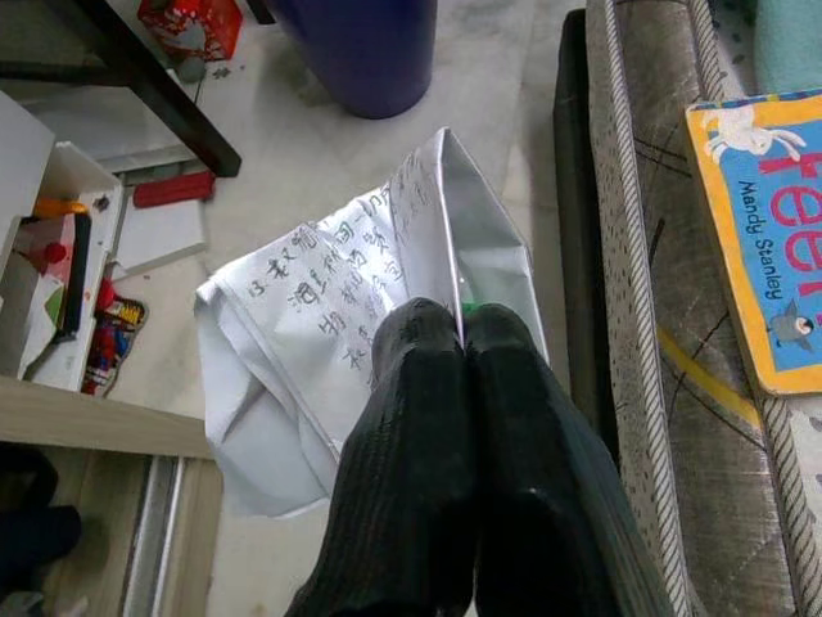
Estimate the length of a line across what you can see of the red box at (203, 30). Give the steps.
True span ≈ 16.4 cm
Opposite edges: (149, 30), (239, 30)
Span in the image = 239 - 149 = 90 px
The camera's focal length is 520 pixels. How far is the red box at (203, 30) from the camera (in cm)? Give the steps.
Depth = focal length · true span / span in the image = 520 · 16.4 / 90 = 94.8 cm
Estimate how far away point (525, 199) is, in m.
0.822
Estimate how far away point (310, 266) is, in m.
0.134
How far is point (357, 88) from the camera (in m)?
0.832
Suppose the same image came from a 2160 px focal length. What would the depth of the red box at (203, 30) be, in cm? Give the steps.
Depth = focal length · true span / span in the image = 2160 · 16.4 / 90 = 393.6 cm
